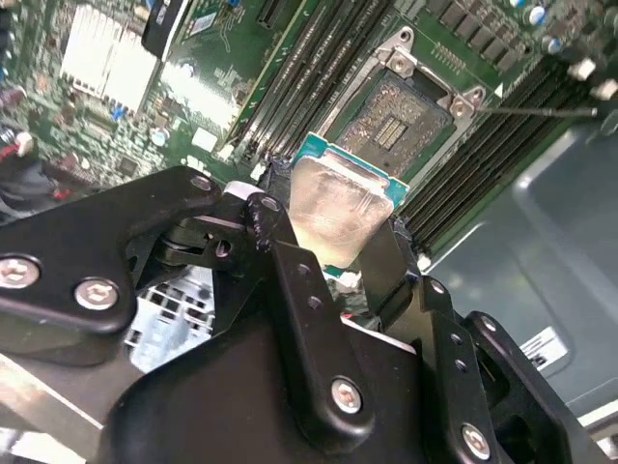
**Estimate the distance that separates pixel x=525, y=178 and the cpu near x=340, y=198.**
17.1 cm

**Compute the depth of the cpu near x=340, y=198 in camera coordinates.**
14.3 cm

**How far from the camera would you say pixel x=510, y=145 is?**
23.8 cm

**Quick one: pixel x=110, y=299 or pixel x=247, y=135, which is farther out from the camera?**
pixel x=247, y=135

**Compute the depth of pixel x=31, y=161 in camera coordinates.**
25.2 cm

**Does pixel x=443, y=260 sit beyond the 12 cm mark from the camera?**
yes

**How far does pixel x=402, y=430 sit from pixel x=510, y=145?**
22.0 cm

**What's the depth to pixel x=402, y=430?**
6.9 cm

